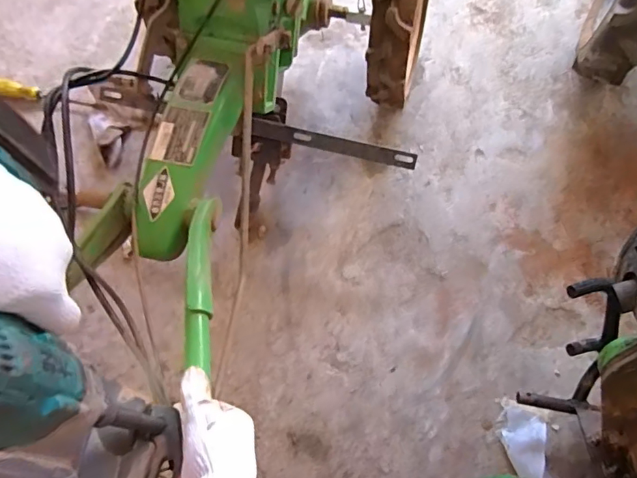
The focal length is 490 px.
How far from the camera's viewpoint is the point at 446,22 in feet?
3.746

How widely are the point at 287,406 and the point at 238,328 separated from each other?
0.177m

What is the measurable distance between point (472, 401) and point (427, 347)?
0.126m

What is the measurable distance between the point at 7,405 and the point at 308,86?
978 millimetres

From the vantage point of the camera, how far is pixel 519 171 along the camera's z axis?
0.998 metres

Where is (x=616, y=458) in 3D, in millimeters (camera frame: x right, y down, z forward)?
(412, 303, 623)

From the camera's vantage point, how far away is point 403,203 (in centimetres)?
99.7

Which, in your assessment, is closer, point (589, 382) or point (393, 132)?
point (589, 382)

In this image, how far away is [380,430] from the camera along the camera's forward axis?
84.5cm

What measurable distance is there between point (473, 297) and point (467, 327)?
60 mm

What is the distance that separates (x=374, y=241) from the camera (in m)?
0.979

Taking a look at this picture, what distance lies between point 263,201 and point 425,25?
0.547 metres

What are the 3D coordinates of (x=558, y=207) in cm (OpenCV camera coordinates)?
(48.4, -6.2, 95.7)

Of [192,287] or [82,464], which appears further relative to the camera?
[192,287]

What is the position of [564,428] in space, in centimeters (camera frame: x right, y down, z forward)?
(44.1, 34.0, 82.2)

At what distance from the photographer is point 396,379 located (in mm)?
878

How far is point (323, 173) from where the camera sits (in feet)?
3.404

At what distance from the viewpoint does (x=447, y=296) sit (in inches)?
36.35

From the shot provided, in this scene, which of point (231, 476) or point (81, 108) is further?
point (81, 108)

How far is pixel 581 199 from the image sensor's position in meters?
0.960

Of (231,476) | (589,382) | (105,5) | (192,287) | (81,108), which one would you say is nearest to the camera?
(231,476)

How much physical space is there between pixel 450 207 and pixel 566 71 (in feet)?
1.379

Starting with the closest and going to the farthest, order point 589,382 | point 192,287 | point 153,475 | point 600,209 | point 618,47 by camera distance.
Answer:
point 153,475
point 192,287
point 589,382
point 618,47
point 600,209
